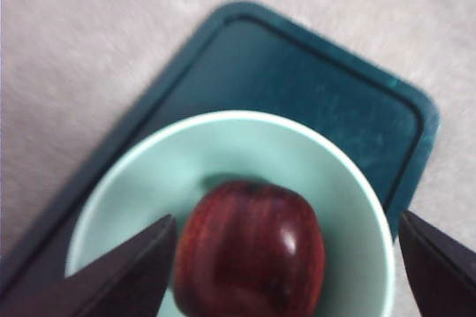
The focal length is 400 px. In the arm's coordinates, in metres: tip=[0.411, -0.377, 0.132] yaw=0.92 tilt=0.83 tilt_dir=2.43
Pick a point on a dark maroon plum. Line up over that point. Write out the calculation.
Dark maroon plum: pixel (249, 257)
Where the gripper would land: (285, 250)
Gap right in the image ~ -0.015 m
Gap up in the image ~ -0.002 m
Image right, in the arm's axes = (cos(yaw), sin(yaw)) = (cos(0.92), sin(0.92)) = (0.606, 0.796)
Image up, in the arm's axes = (-sin(yaw), cos(yaw)) = (-0.796, 0.606)
Move = gap right * image right + gap up * image up = -0.015 * (0.606, 0.796) + (-0.002) * (-0.796, 0.606) = (-0.007, -0.013) m
Target = tip + move = (0.411, -0.377) + (-0.007, -0.013) = (0.404, -0.390) m
Distance to move = sqrt((-0.007)**2 + (-0.013)**2) = 0.015 m
Lined up already (within 0.02 m)? 0.015 < 0.02, so yes
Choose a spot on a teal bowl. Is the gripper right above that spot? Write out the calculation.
Teal bowl: pixel (353, 207)
Where the gripper would land: (285, 250)
Gap right in the image ~ 0.032 m
Gap up in the image ~ 0.021 m
Image right, in the arm's axes = (cos(yaw), sin(yaw)) = (cos(0.92), sin(0.92)) = (0.606, 0.796)
Image up, in the arm's axes = (-sin(yaw), cos(yaw)) = (-0.796, 0.606)
Move = gap right * image right + gap up * image up = 0.032 * (0.606, 0.796) + 0.021 * (-0.796, 0.606) = (0.003, 0.038) m
Target = tip + move = (0.411, -0.377) + (0.003, 0.038) = (0.414, -0.339) m
Distance to move = sqrt(0.003**2 + 0.038**2) = 0.038 m
Lined up (within 0.02 m)? 0.038 >= 0.02, so no
